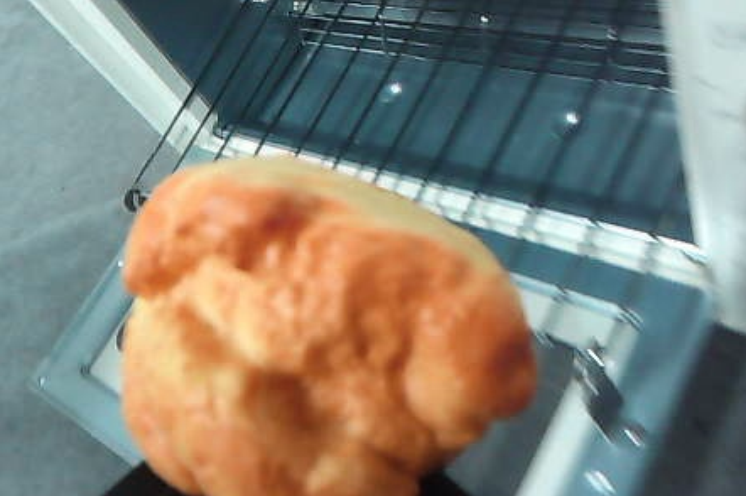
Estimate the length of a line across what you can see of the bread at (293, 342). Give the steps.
Actual span: about 4.5 cm
Edge pixels: (132, 230), (453, 453)
Apparent span = sqrt((453 - 132)^2 + (453 - 230)^2) = 391 px
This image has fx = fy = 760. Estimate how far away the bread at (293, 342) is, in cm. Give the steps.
Depth = focal length * actual span / apparent span = 760 * 4.5 / 391 = 8.7 cm
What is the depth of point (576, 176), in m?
0.34
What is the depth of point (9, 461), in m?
0.45
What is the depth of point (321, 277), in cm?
8.2
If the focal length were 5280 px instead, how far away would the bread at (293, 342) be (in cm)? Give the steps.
Depth = focal length * actual span / apparent span = 5280 * 4.5 / 391 = 60.8 cm
